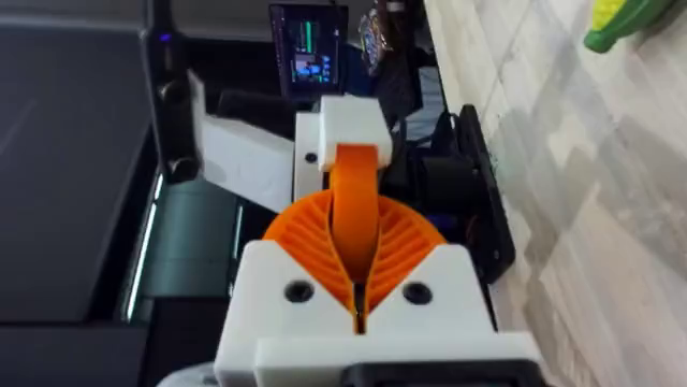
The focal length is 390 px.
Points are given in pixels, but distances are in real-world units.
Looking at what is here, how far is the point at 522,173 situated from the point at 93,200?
2.550 metres

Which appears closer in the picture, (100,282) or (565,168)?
(565,168)

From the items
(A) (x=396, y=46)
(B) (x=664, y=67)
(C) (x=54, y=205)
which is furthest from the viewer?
(C) (x=54, y=205)

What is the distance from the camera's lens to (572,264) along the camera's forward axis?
0.269 meters

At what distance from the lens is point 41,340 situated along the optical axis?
1.849m

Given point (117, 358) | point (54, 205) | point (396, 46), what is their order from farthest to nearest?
point (54, 205)
point (117, 358)
point (396, 46)

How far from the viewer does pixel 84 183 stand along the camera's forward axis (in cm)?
233.9

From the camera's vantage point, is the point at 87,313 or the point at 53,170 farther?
the point at 53,170

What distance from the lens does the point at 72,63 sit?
110.02 inches

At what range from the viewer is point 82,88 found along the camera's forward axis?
2701 millimetres

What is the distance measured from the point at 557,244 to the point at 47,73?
11.195 ft

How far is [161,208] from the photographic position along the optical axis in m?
3.060

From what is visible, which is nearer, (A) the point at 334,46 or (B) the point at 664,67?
(B) the point at 664,67

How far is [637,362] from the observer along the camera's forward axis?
21.2cm

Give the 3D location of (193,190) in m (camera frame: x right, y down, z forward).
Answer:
(-1.254, 0.023, 3.191)

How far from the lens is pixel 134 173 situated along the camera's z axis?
2.454 metres

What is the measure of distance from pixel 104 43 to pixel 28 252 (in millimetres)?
1669

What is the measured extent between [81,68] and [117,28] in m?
0.439

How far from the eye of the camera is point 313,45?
6.366ft

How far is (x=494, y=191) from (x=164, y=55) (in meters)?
0.307

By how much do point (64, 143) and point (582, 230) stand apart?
2938 mm

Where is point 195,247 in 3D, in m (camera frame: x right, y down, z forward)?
(-1.148, 0.451, 2.962)

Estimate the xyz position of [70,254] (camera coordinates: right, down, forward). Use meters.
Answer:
(-1.499, 0.358, 2.114)
